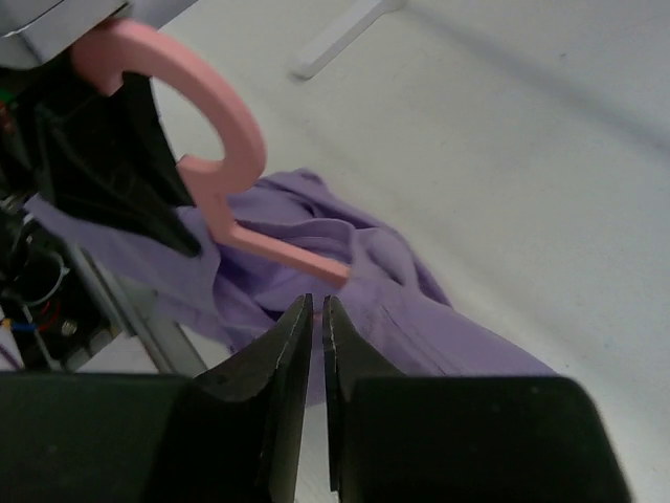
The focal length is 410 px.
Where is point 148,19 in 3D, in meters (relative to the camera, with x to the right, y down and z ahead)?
(-0.300, -0.382, 0.649)

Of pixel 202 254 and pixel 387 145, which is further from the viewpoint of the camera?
pixel 387 145

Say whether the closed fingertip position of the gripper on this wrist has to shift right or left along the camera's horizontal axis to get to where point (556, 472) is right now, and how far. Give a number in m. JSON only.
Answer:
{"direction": "right", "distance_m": 0.023}

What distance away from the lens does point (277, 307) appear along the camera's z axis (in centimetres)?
29.9

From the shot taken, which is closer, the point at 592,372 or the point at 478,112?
the point at 592,372

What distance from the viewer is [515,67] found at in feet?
1.553

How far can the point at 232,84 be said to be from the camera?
553 mm

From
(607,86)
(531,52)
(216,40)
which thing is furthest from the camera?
(216,40)

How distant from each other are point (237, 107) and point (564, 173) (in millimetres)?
376

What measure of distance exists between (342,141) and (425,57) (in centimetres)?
15.5

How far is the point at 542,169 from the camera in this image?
419 mm

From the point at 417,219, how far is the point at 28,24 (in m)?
0.347

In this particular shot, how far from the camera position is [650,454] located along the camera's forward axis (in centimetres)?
31.2

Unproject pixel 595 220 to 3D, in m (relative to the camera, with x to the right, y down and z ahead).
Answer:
(0.248, -0.035, 0.388)

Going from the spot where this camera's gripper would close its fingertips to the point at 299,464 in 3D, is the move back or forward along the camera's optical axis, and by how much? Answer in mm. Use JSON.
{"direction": "back", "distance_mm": 72}

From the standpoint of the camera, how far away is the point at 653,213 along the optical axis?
0.380 meters

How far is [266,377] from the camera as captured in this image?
75 millimetres

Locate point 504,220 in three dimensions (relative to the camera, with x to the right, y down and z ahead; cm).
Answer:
(16.8, -3.7, 40.6)

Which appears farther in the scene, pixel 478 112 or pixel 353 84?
pixel 353 84

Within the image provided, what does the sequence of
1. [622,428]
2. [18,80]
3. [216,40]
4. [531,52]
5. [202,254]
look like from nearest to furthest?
1. [18,80]
2. [202,254]
3. [622,428]
4. [531,52]
5. [216,40]

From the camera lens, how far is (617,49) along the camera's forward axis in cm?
45.5

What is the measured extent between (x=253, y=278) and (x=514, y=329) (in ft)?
0.768

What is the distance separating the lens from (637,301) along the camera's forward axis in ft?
1.162

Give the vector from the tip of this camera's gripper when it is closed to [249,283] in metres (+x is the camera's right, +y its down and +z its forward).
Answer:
(-0.057, 0.003, 0.156)

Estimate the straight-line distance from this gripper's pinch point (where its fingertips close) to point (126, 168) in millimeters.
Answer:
124

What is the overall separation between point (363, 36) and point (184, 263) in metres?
0.429

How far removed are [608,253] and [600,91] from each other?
0.191m
